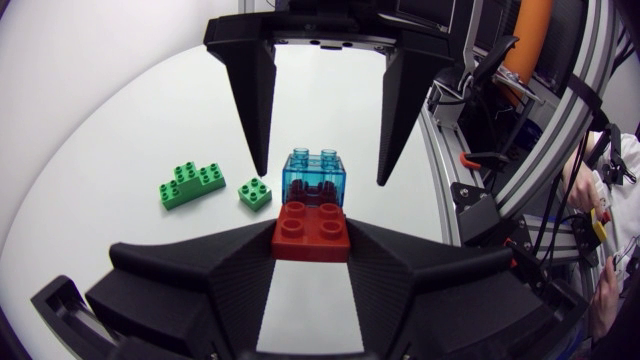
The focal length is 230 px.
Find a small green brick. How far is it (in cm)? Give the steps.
Location: (254, 191)
Edges: (245, 184), (264, 203)
Span in pixels = √((264 − 245)² + (203 − 184)²) = 27 px
Physical span ≈ 3.4 cm
Distance = focal length × physical span ÷ span in pixels = 230 × 3.4 ÷ 27 = 29.0 cm
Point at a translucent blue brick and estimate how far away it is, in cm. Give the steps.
Location: (314, 174)
Edges: (283, 176), (345, 178)
Span in pixels = √((345 − 283)² + (178 − 176)²) = 62 px
Physical span ≈ 3.1 cm
Distance = focal length × physical span ÷ span in pixels = 230 × 3.1 ÷ 62 = 11.5 cm
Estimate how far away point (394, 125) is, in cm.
11.4
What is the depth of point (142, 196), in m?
0.274
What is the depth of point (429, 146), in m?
0.384
